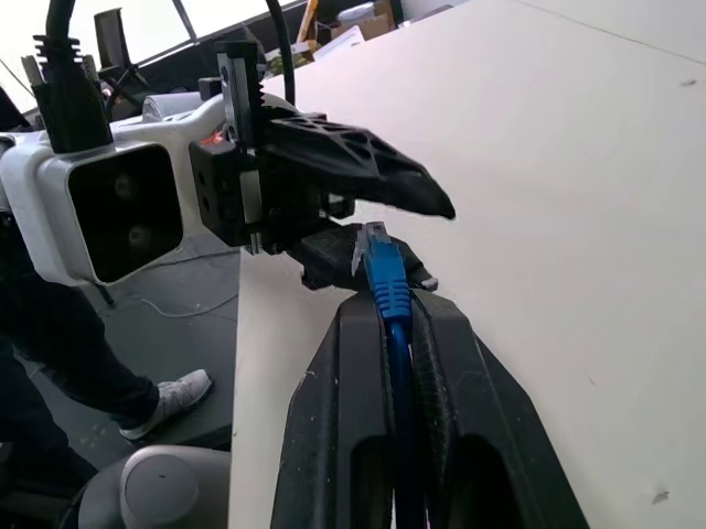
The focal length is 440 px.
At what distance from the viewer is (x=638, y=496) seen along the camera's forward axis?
0.146 metres

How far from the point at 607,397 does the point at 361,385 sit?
15.3cm

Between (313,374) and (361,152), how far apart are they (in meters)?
0.085

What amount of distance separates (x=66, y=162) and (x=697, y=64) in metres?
0.399

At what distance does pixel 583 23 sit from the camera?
1.421 feet

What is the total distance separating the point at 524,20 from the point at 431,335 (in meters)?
0.549

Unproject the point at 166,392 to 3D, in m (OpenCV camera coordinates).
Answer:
(-0.421, 0.296, 1.000)

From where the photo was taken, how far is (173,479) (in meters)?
0.351

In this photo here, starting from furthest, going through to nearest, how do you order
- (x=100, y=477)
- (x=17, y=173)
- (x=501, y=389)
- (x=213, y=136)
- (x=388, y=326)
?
(x=100, y=477) > (x=213, y=136) > (x=17, y=173) > (x=388, y=326) > (x=501, y=389)

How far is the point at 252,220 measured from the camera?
0.168 meters

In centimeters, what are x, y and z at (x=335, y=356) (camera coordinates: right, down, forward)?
(-0.2, 1.5, 7.0)

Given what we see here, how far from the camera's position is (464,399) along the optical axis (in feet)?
0.201

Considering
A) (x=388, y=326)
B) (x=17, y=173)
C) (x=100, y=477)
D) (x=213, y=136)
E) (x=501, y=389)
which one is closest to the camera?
(x=501, y=389)

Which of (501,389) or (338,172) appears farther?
(338,172)

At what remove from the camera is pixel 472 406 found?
0.199 ft

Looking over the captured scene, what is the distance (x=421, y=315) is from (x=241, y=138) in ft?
0.340

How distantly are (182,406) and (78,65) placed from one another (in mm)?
993

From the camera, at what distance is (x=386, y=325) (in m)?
0.085

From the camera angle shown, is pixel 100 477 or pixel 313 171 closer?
pixel 313 171

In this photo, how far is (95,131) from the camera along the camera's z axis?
0.138m

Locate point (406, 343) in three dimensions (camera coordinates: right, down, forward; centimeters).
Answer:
(1.1, 1.5, 8.2)

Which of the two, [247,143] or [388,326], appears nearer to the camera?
[388,326]

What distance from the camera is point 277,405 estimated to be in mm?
218
